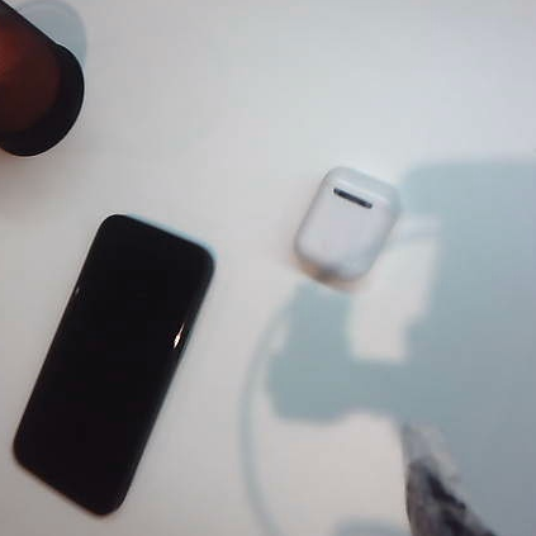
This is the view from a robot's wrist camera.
Query: Operator check: the case at column 345, row 223 left or right of TCP?
Result: Should be right.
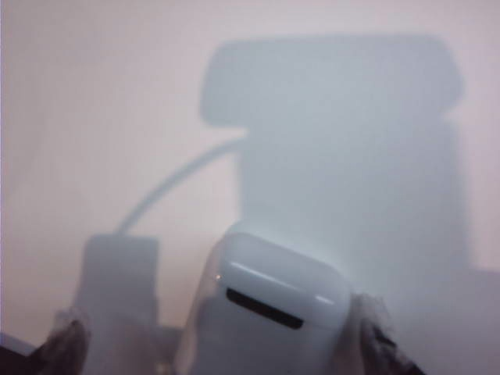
Query: Operator check: the small white wireless headphone case at column 269, row 313 left or right of TCP?
Result: Should be right.
